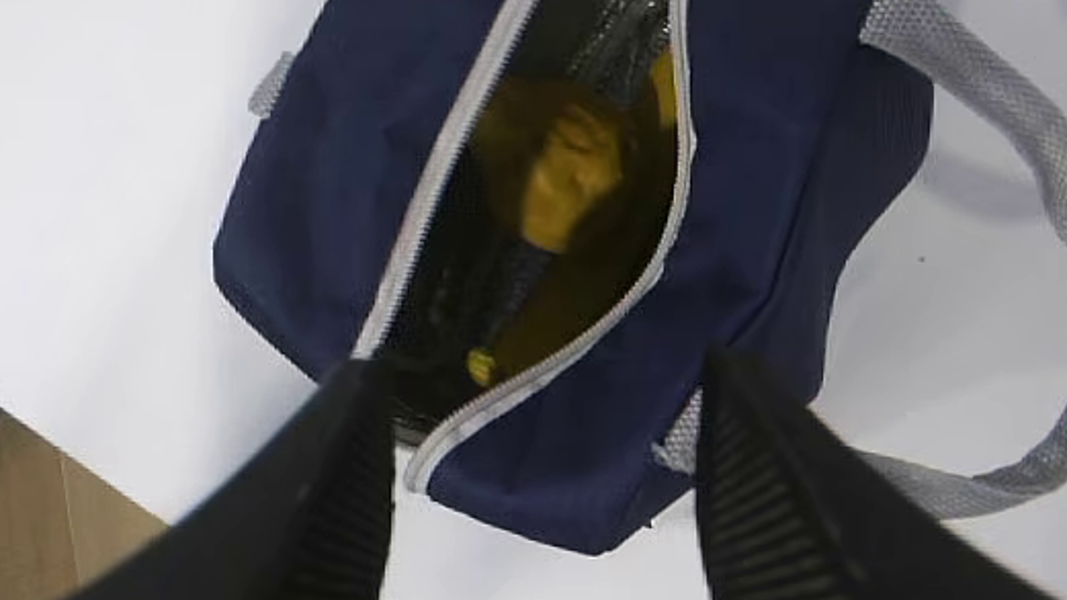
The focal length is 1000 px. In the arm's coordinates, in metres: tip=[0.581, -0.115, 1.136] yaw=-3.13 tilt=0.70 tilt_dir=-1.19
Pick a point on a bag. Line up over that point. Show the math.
Bag: pixel (793, 66)
Going straight down, the gripper lands at: (686, 427)
Gap right in the image ≈ 0.030 m
Gap up in the image ≈ 0.084 m
Image right, in the arm's axes = (cos(yaw), sin(yaw)) = (cos(-3.13), sin(-3.13)) = (-1.000, -0.012)
Image up, in the arm's axes = (-sin(yaw), cos(yaw)) = (0.012, -1.000)
Move = gap right × image right + gap up × image up = 0.030 × (-1.000, -0.012) + 0.084 × (0.012, -1.000) = (-0.029, -0.084) m
Goal = tip + move = (0.581, -0.115) + (-0.029, -0.084) = (0.552, -0.199) m
Length of the move = √((-0.029)² + (-0.084)²) = 0.089 m
Lined up before moving (within 0.02 m)? 0.089 ≥ 0.02, so no
